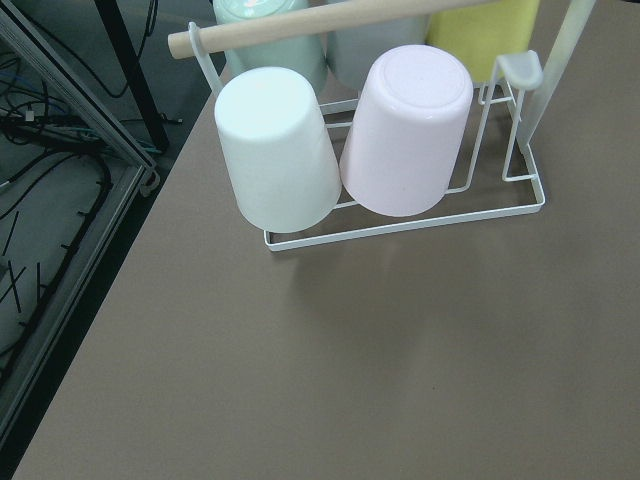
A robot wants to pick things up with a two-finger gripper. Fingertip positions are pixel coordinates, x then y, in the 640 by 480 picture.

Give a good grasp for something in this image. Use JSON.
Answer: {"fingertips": [[474, 104], [538, 100]]}

